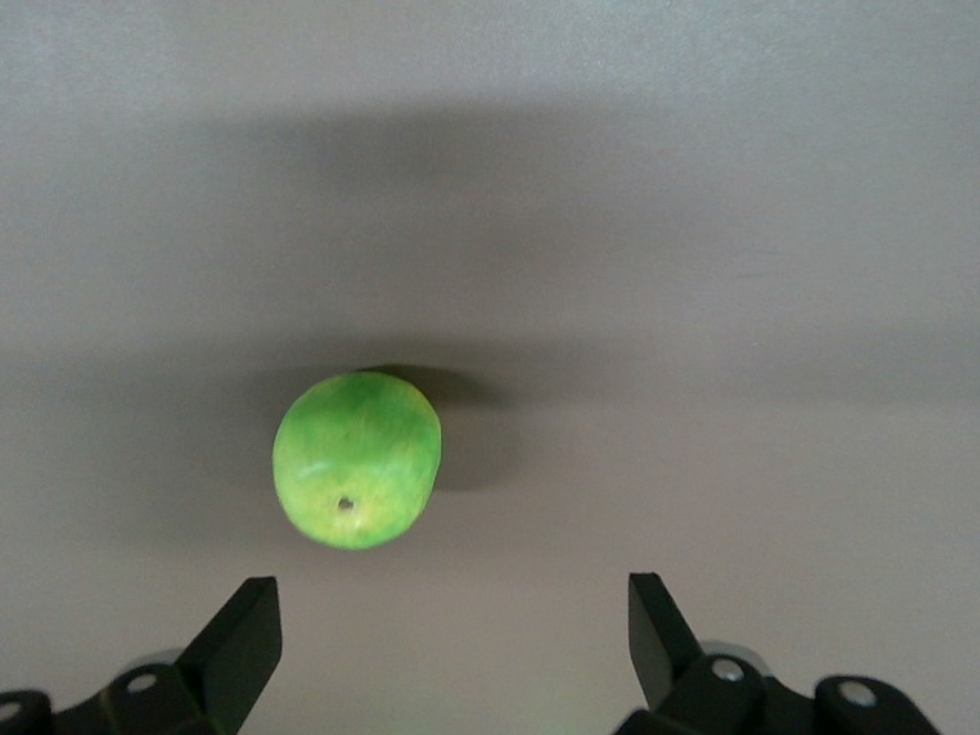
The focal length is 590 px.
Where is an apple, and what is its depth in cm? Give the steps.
Position in the image: (357, 457)
Opposite edges: (327, 543), (384, 372)
Apparent size = sqrt((384 - 327)^2 + (543 - 372)^2) = 180 px
Physical size ≈ 8.5 cm
Depth = focal length * physical size / apparent size = 590 * 8.5 / 180 = 27.9 cm
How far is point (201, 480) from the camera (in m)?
0.350
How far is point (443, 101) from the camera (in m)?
0.245
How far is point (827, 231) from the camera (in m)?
0.253
